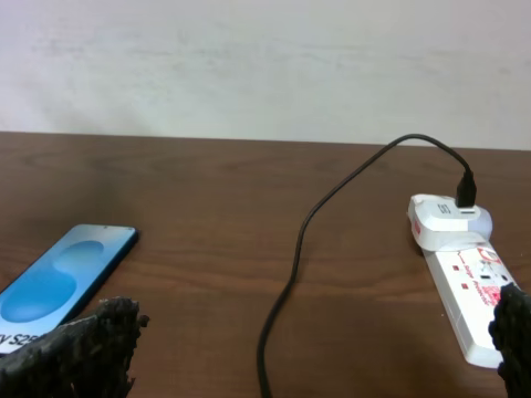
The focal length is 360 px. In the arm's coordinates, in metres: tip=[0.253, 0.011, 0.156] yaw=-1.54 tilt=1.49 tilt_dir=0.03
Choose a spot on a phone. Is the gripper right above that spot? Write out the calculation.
Phone: at (51, 291)
Where the gripper would land: below the picture
Gap right in the picture ≈ -0.216 m
Gap up in the picture ≈ 0.159 m
Picture right, in the arm's axes = (cos(yaw), sin(yaw)) = (cos(-1.54), sin(-1.54)) = (0.031, -1.000)
Picture up, in the arm's axes = (-sin(yaw), cos(yaw)) = (1.000, 0.031)
Move = gap right × picture right + gap up × picture up = -0.216 × (0.031, -1.000) + 0.159 × (1.000, 0.031) = (0.152, 0.221) m
New position = tip + move = (0.253, 0.011) + (0.152, 0.221) = (0.405, 0.232) m
Length of the move = √(0.152² + 0.221²) = 0.268 m
Lined up (within 0.02 m)? 0.268 ≥ 0.02, so no
